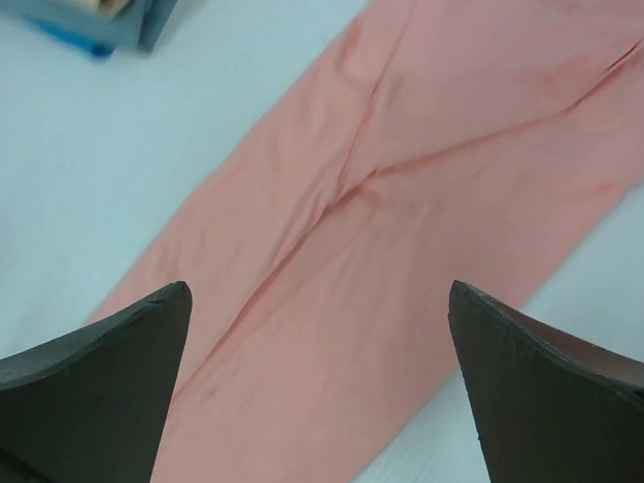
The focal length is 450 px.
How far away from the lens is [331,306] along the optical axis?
0.317m

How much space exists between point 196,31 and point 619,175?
36.3cm

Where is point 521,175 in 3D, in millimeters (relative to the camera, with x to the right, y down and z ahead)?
(140, -46, 309)

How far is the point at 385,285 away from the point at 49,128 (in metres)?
0.347

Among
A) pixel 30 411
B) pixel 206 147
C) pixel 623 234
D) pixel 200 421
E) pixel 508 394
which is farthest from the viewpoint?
pixel 206 147

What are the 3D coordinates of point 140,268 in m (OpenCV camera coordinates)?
(-0.146, 0.022, 0.358)

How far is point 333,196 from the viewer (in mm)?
336

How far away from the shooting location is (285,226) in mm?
339

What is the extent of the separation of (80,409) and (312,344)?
238 mm

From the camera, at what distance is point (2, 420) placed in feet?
0.206

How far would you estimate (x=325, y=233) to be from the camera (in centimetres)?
33.1

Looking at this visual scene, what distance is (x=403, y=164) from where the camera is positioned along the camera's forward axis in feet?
1.082

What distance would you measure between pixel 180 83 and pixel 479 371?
1.197 ft

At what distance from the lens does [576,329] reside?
280mm

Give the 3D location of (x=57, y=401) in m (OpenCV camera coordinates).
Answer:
(-0.045, 0.027, 0.076)

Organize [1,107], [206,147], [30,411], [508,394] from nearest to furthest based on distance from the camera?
[30,411] < [508,394] < [206,147] < [1,107]

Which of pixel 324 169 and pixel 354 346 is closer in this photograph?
pixel 354 346

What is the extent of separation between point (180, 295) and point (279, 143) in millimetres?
237

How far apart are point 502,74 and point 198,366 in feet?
1.025

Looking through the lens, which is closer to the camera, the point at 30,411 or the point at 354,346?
the point at 30,411

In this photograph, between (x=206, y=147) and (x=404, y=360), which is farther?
(x=206, y=147)

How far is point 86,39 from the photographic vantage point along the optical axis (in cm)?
42.7

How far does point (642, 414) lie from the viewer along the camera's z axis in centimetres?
5.9
